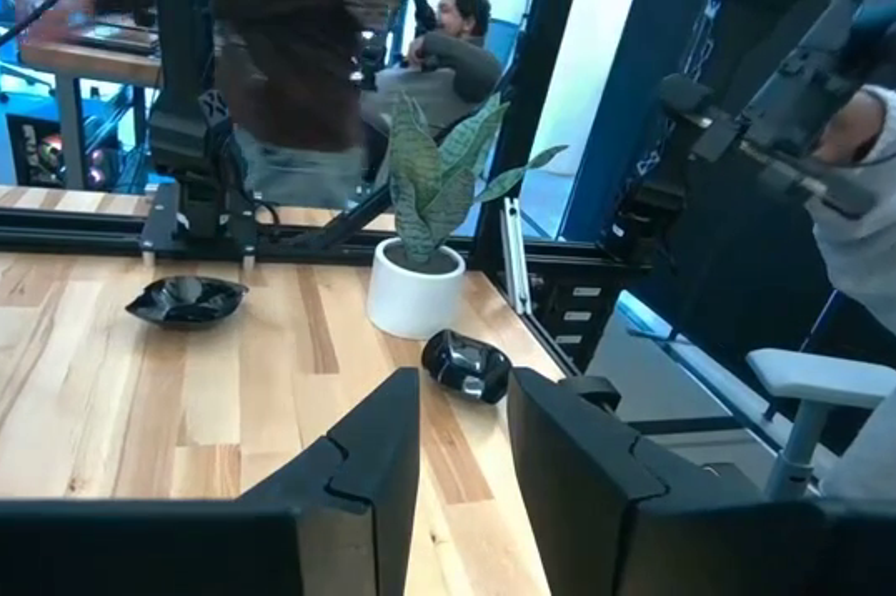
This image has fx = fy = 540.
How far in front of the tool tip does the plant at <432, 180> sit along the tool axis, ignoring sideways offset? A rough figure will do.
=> 41 cm
